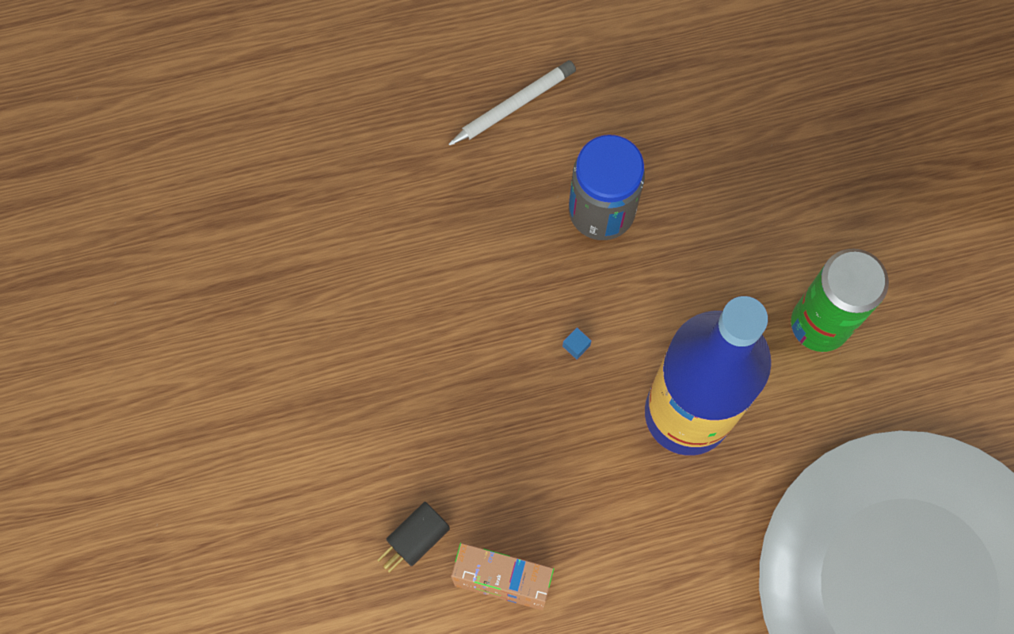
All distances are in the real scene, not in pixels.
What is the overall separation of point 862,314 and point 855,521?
7.49 inches

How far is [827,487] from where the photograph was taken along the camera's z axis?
1.194 meters

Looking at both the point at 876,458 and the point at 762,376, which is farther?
the point at 876,458

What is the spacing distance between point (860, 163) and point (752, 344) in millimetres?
400

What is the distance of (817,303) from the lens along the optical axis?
114.9 centimetres

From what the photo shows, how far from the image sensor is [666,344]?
48.92 inches

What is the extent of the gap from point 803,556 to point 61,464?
2.079 ft

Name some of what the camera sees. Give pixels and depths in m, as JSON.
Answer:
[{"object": "jar", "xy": [606, 187], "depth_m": 1.166}, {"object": "bottle", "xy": [709, 377], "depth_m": 1.011}]

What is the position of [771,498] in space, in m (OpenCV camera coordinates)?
(0.225, 0.154, 1.206)

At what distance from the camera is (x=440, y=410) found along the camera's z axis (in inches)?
48.28

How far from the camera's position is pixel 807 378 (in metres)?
1.234

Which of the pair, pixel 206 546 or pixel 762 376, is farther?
pixel 206 546

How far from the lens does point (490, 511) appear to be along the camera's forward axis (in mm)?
1203

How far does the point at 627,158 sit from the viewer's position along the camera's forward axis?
1.173m

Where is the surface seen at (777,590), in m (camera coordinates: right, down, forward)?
(0.223, 0.225, 1.168)

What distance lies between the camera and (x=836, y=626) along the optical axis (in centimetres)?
117.3

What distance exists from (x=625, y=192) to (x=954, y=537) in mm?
402

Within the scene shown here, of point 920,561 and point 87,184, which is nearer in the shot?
point 920,561
